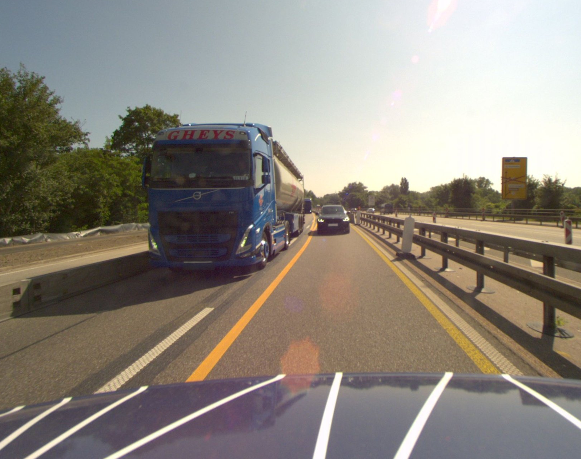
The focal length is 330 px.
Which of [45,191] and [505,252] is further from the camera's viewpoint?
[45,191]

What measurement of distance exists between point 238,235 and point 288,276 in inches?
74.0

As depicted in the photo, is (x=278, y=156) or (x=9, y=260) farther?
(x=9, y=260)

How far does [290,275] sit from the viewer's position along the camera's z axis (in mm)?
8267

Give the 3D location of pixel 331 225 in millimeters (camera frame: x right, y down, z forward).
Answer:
(2431, -229, 17738)

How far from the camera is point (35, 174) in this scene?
57.7ft

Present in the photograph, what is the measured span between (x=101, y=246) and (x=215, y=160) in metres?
9.44

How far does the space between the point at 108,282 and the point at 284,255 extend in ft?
17.2

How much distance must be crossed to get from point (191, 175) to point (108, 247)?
9.10 m

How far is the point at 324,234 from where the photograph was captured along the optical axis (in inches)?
757

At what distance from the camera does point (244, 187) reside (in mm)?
7372

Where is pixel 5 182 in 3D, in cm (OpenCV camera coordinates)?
(-1286, -225, 1715)

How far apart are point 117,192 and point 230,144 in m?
21.2

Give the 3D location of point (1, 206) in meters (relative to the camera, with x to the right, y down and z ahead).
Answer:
(-13.18, -1.15, 17.47)

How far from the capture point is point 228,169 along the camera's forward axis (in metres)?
9.41

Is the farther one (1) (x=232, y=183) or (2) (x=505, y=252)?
(1) (x=232, y=183)

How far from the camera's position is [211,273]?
29.7 feet

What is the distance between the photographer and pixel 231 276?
8.50m

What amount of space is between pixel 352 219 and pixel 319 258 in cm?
2236

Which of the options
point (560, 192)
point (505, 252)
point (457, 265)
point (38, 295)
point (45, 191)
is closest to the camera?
point (505, 252)

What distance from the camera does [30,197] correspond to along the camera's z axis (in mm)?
18970

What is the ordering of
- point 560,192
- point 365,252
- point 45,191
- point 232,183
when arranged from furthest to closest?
1. point 560,192
2. point 45,191
3. point 365,252
4. point 232,183

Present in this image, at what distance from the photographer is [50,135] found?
61.6 ft
